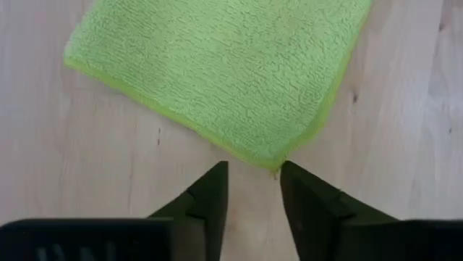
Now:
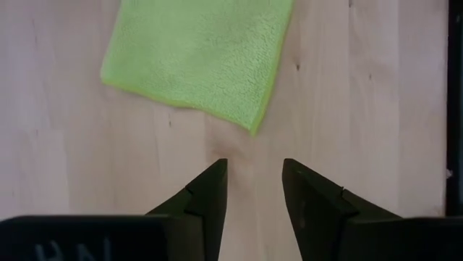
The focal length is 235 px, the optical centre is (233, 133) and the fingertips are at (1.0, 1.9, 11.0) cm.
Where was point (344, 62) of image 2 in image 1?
[419, 103]
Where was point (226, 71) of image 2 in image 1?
[258, 83]
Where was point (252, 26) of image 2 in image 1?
[309, 27]
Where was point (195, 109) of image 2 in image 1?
[198, 131]
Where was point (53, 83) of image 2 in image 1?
out of view
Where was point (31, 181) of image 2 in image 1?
out of view
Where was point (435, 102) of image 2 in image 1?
out of view
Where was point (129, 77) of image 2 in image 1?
[110, 65]
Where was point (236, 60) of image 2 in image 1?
[277, 70]
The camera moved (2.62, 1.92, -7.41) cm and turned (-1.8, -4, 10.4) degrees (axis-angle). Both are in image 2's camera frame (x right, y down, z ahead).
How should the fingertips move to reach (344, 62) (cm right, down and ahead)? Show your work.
In image 1: (419, 103)
Lens distortion: small
Without the rotation = (419, 103) rotated by (1.8, 4, -10.4) degrees = (439, 57)
Parallax in x = 439 - 344 = 95 px
Pixels from centre = 439 - 233 = 206 px
Depth = (focal length × move right - pixels from centre × move ahead) / parallax = (235 × 2.62 - 206 × (-7.41)) / 95 = (615.7 - (-1526.46)) / 95 = 2142.16 / 95 = 22.5 cm
Right of the camera = (x - centre x) × depth / focal length = (344 - 233) × 22.5 / 235 = 10.6 cm
Down from the camera = (y - centre y) × depth / focal length = (62 - 133) × 22.5 / 235 = -6.8 cm
Offset = (right, down, depth) - fingertips = (10.6, -6.8, 22.5) - (1.0, 1.9, 11.0) = (9.6, -8.7, 11.5) cm
Between the fingers? no
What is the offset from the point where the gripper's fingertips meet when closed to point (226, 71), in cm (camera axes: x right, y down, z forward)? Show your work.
In image 1: (258, 83)
Lens distortion: small
Without the rotation = (258, 83) rotated by (1.8, 4, -10.4) degrees = (265, 70)
Parallax in x = 265 - 226 = 39 px
Pixels from centre = 265 - 233 = 32 px
Depth = (focal length × move right - pixels from centre × move ahead) / parallax = (235 × 2.62 - 32 × (-7.41)) / 39 = (615.7 - (-237.12)) / 39 = 852.82 / 39 = 21.9 cm
Right of the camera = (x - centre x) × depth / focal length = (226 - 233) × 21.9 / 235 = -0.7 cm
Down from the camera = (y - centre y) × depth / focal length = (71 - 133) × 21.9 / 235 = -5.8 cm
Offset = (right, down, depth) - fingertips = (-0.7, -5.8, 21.9) - (1.0, 1.9, 11.0) = (-1.7, -7.7, 10.9) cm
Between the fingers? no
